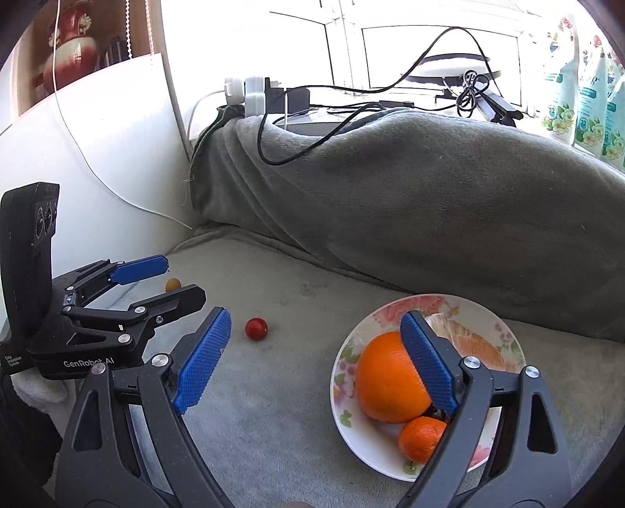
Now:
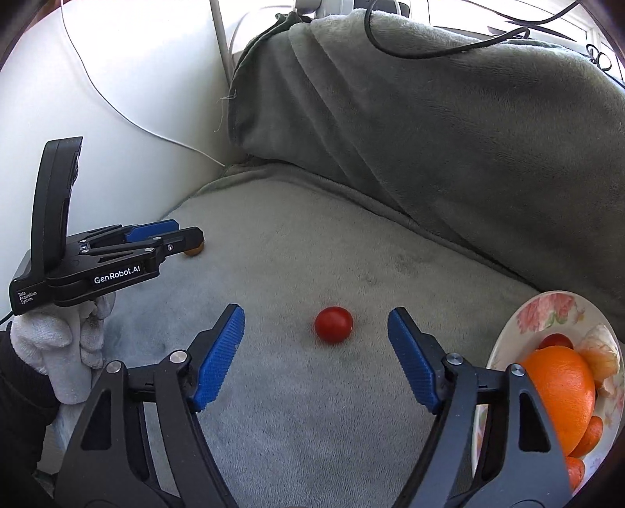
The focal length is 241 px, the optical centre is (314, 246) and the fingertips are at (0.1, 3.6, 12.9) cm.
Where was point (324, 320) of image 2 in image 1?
[249, 326]
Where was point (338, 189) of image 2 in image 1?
[269, 242]
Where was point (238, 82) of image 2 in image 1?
[195, 167]
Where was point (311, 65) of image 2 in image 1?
[237, 160]
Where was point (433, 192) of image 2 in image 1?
[324, 238]
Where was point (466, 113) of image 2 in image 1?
[321, 188]
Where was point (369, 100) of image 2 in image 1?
[272, 183]
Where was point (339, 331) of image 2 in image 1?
[258, 332]
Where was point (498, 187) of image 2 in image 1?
[357, 229]
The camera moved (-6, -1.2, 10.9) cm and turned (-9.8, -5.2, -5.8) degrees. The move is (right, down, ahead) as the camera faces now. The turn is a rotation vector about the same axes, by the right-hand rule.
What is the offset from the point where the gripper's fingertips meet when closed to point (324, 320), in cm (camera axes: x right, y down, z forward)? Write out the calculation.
Match in image 1: (249, 326)
Lens distortion: too large to triangulate
Depth ≈ 15.0 cm
Right of the camera = (x - centre x) · depth / focal length = (324 - 314) · 15.0 / 241 = 0.6 cm
Down from the camera = (y - centre y) · depth / focal length = (320 - 246) · 15.0 / 241 = 4.6 cm
From the fingertips = (right, down, depth) - fingertips = (0.6, 4.6, 15.0) - (0.1, 3.6, 12.9) = (0.5, 1.0, 2.1) cm
Would closing now pinch that exact spot? no
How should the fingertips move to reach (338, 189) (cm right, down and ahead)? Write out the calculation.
Match in image 1: (269, 242)
Lens distortion: small
Corrected for the turn = (269, 242) rotated by (9.8, 5.2, 5.8) degrees = (293, 197)
Parallax in x = 293 - 338 = -45 px
Pixels from centre = 293 - 314 = -21 px
Depth = (focal length · move right - pixels from centre · move ahead) / parallax = (241 · (-6) - (-21) · 10.9) / (-45) = (-1446 - (-228.9)) / (-45) = -1217.1 / (-45) = 27.0 cm
Right of the camera ≈ 2.8 cm
Down from the camera ≈ -6.6 cm
From the fingertips = (right, down, depth) - fingertips = (2.8, -6.6, 27.0) - (0.1, 3.6, 12.9) = (2.7, -10.2, 14.1) cm
Would closing now pinch that exact spot? no
